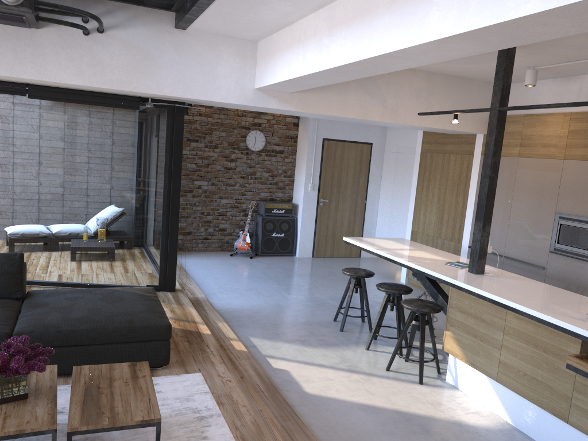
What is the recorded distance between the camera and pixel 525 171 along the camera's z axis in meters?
5.72

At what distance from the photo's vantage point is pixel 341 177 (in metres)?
9.11

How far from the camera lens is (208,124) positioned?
8.52m

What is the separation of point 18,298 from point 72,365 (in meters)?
0.84

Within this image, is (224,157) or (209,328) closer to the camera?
(209,328)

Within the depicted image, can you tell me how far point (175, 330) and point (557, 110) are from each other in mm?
4592

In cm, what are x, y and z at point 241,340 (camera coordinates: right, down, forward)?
(-50, 108, 489)

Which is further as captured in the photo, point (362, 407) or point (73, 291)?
point (73, 291)

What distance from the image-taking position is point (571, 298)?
3.86m

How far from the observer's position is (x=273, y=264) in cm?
833

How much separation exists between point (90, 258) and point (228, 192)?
3.64 m

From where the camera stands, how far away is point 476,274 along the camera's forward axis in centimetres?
445

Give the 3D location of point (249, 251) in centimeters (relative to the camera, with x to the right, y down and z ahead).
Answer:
(-75, 40, 863)

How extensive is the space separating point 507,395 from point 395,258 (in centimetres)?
164

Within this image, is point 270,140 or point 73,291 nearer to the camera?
point 73,291

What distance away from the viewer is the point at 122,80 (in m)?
4.60

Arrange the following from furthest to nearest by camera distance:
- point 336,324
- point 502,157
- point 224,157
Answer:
point 224,157 > point 502,157 > point 336,324

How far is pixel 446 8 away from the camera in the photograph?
7.93ft

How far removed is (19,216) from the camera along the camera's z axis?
5.36m

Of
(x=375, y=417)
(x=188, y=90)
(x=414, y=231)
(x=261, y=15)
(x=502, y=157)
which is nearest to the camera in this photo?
(x=375, y=417)

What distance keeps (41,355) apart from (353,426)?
2.07m

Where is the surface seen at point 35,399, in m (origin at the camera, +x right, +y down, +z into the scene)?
(-1.23, 0.82, 2.42)

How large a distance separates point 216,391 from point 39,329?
1225 mm
